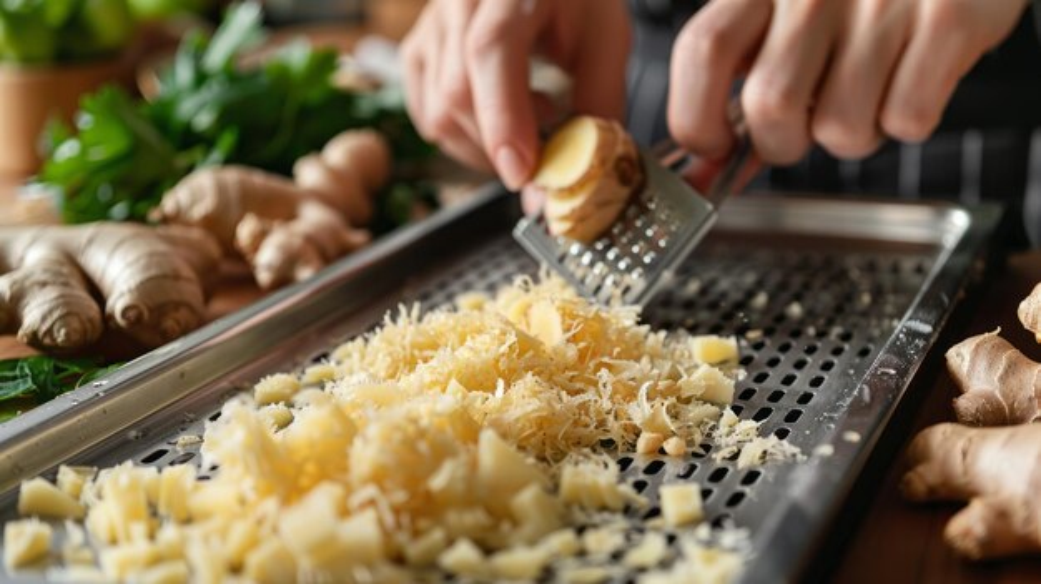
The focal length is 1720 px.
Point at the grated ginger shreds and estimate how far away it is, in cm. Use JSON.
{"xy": [544, 370], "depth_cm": 59.0}
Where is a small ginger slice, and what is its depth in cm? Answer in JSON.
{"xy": [587, 177], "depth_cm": 66.5}
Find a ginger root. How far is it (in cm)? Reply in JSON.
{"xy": [286, 207], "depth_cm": 78.6}
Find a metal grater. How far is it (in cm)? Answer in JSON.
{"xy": [642, 228], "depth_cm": 67.0}
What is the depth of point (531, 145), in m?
0.692
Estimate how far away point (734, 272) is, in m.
0.726
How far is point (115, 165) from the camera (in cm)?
83.1
